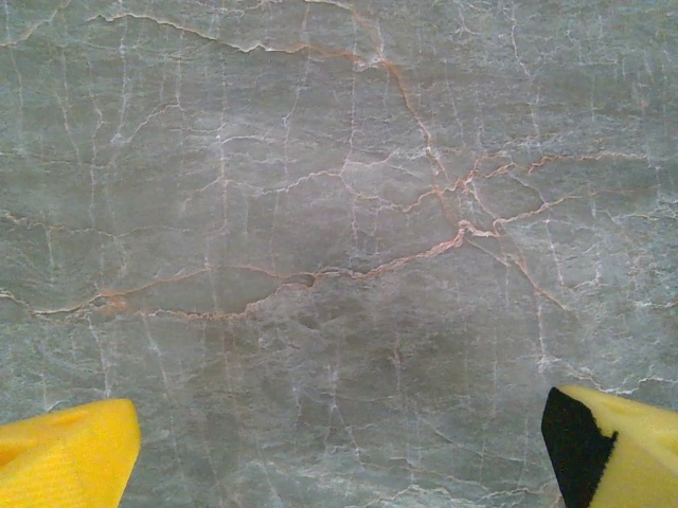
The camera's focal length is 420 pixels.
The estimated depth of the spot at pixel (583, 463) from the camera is 8.0 cm.
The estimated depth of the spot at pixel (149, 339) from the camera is 14.3 cm.
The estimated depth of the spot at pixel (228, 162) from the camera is 14.5 cm.
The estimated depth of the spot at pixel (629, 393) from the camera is 14.2 cm.
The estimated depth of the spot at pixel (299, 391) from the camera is 14.3 cm.
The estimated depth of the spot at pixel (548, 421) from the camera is 9.2 cm.
